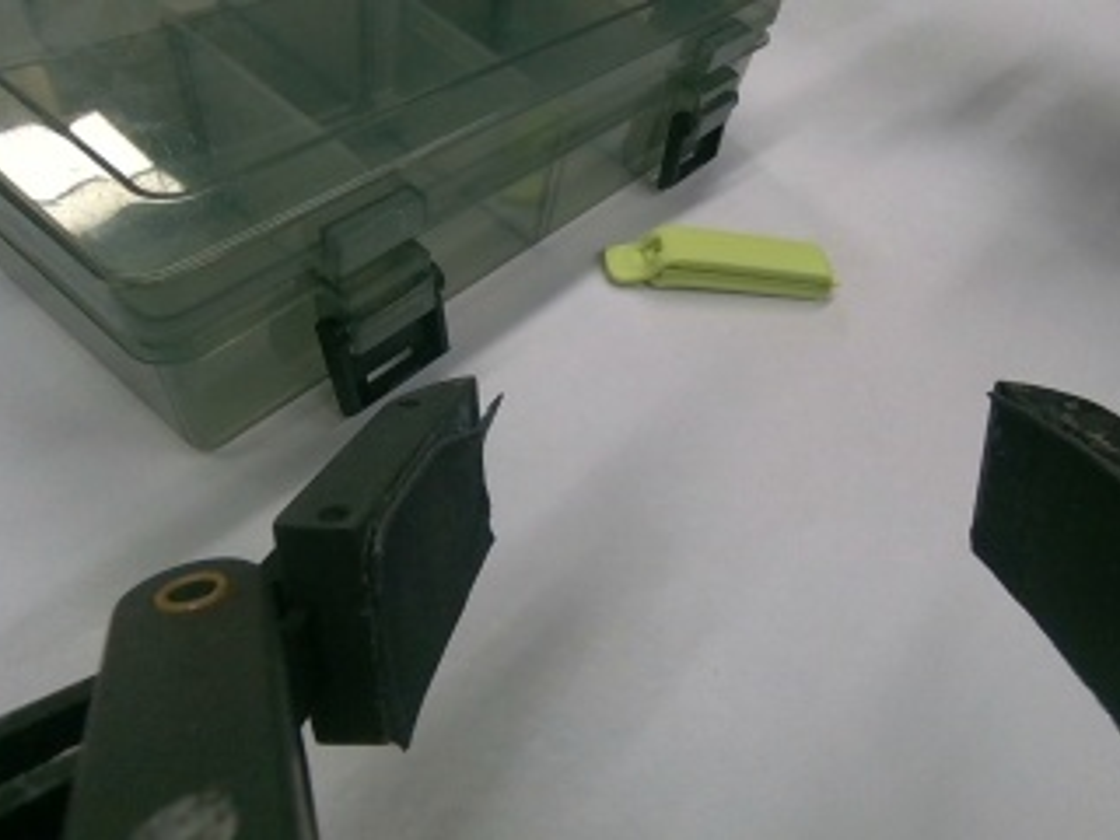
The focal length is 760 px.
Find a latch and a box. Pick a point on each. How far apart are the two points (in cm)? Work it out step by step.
Latch: pixel (383, 323), depth ≈ 14.5 cm
Box: pixel (327, 218), depth ≈ 13.0 cm
Difference in the image plane ≈ 1.7 cm
Depth difference = 14.5 - 13.0 = 1.5 cm
Total distance = √(difference in the image plane² + depth difference²) = √(1.7² + 1.5²) = 2.3 cm
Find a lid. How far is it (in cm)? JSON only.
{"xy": [166, 120], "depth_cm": 16.4}
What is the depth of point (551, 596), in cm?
14.7
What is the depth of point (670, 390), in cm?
18.4
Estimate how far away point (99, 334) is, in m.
0.136
